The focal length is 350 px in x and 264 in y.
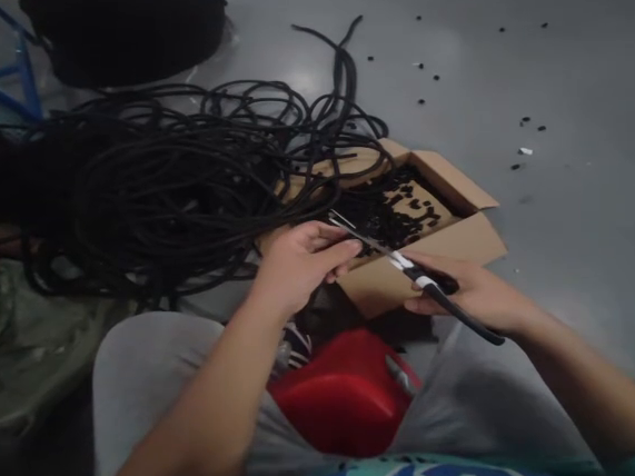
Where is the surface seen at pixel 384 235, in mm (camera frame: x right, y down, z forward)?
(189, -12, 974)

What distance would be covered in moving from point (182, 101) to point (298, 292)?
55.67 inches

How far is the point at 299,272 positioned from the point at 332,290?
0.75 meters

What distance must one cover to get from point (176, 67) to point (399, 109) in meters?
0.99

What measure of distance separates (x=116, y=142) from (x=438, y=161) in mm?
1033

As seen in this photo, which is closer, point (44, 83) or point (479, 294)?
point (479, 294)

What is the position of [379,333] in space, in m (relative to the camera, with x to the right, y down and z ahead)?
(0.158, 0.308, 0.916)

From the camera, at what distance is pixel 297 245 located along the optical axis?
0.30 metres

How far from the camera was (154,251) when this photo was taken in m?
0.93

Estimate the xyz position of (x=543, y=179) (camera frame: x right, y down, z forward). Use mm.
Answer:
(704, -238, 1021)

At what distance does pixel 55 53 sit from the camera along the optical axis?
1422 mm

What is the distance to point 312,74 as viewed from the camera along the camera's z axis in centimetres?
130.4

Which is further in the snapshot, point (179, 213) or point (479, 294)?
point (179, 213)

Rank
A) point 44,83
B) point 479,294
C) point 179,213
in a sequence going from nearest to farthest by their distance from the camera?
point 479,294, point 179,213, point 44,83

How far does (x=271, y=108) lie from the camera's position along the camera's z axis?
124.0 centimetres

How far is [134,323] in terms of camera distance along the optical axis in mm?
488

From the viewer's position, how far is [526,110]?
112.4 cm

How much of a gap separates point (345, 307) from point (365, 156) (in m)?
0.56

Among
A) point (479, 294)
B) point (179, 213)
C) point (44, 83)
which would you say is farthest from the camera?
point (44, 83)

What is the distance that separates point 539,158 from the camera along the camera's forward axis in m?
1.04

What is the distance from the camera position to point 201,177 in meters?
0.95

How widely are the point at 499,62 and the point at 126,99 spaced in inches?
59.77
